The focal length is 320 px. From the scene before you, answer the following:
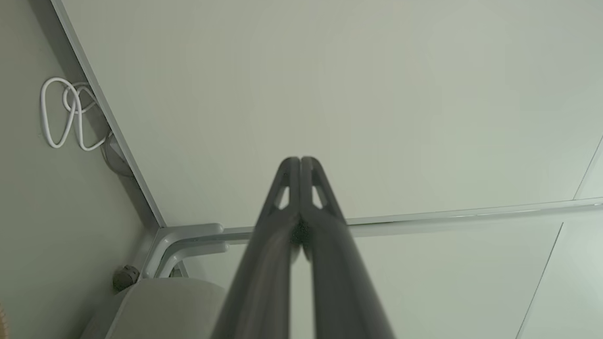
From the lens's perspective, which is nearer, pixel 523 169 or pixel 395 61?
pixel 395 61

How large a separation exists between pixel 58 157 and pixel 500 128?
3.259 ft

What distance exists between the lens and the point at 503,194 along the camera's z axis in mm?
867

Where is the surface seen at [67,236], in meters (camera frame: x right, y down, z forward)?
(-0.499, 0.144, 0.696)

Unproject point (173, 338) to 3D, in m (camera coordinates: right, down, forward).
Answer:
(-0.234, 0.308, 0.610)

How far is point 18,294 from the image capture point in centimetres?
57.1

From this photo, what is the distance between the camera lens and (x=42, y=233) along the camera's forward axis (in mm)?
633

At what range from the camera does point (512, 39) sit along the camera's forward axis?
622 mm

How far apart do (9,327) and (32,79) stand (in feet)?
1.488

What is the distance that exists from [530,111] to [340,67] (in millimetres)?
457

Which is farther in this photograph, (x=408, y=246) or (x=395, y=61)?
(x=408, y=246)

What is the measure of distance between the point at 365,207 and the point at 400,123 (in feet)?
0.900

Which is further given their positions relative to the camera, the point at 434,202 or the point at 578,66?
the point at 434,202

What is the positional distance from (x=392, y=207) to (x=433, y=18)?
508 mm

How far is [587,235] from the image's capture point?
0.930 metres

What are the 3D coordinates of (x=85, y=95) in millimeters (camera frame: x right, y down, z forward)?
(-516, -176, 755)

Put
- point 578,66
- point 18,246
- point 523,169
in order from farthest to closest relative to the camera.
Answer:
point 523,169 → point 578,66 → point 18,246

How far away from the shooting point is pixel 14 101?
579 millimetres

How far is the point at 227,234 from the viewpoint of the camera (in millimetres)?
984

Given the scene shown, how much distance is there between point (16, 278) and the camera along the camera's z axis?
0.572 metres

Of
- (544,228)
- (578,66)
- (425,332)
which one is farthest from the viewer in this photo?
(425,332)

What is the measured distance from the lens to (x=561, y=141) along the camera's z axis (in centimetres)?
76.2

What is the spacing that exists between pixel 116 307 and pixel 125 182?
0.357 meters
